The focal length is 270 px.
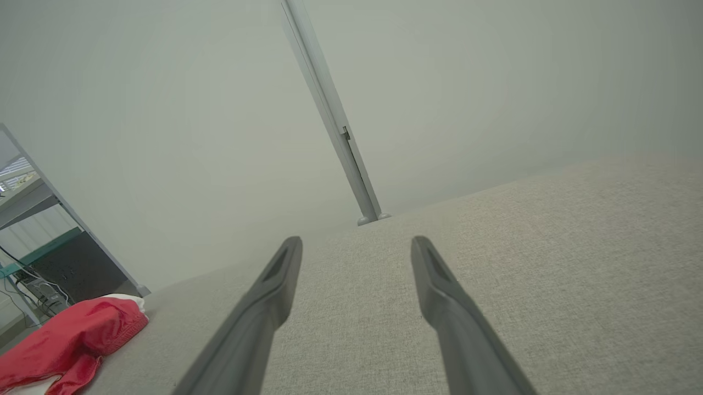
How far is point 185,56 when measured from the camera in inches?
25.83

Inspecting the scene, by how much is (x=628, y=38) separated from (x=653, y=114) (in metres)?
0.18

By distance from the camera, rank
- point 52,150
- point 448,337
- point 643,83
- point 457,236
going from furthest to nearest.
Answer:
point 52,150, point 643,83, point 457,236, point 448,337

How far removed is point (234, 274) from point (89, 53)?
2.390 feet

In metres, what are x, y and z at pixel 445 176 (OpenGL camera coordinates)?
(0.244, 0.112, -0.708)

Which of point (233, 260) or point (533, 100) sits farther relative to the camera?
point (233, 260)

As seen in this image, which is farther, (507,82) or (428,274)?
(507,82)

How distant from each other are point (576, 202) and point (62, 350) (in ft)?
2.29

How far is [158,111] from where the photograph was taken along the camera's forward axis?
72.3cm

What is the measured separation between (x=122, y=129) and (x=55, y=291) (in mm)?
1398

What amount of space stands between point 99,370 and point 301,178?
22.55 inches

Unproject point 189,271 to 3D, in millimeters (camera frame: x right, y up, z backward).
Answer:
(-597, -189, -981)

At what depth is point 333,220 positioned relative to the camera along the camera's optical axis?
2.752 feet

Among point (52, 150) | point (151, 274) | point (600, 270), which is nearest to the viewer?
point (600, 270)

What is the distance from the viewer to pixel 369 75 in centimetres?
62.3

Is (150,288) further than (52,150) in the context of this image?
Yes

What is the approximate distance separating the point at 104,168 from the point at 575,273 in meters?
1.15

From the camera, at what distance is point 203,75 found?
2.212 ft

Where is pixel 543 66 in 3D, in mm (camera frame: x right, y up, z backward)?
(404, 325, -559)

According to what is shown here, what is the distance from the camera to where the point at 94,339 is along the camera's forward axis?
0.39 m

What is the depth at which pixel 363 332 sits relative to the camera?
0.26 m

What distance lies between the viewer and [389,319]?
25.7 cm

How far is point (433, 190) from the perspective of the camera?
73.2 cm
